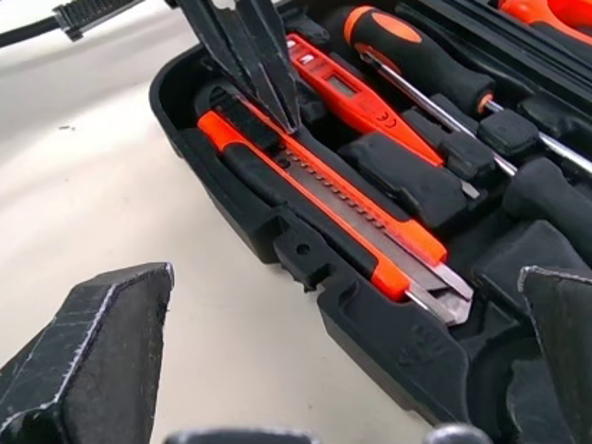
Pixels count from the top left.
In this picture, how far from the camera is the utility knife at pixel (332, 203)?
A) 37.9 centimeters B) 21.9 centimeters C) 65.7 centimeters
B
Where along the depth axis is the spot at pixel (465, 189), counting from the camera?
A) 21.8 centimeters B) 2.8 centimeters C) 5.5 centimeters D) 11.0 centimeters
A
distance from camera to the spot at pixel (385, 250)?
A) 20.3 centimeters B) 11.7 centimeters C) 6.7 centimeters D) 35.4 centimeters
A
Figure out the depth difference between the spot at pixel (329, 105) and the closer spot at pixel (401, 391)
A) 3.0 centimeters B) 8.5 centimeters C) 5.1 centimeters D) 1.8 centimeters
B
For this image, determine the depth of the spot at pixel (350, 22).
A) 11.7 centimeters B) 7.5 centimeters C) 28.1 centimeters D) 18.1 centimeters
C
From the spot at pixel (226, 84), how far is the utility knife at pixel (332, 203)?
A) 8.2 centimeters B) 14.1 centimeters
A
